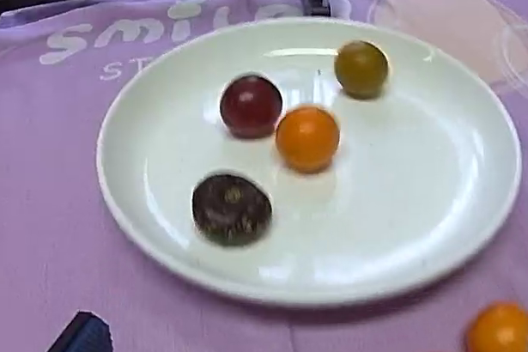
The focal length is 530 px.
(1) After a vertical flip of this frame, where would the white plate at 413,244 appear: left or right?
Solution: Right.
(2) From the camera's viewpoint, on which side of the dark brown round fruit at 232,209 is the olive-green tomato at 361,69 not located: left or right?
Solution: Left.
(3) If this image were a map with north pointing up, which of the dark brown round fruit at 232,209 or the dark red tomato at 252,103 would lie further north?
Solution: The dark red tomato.
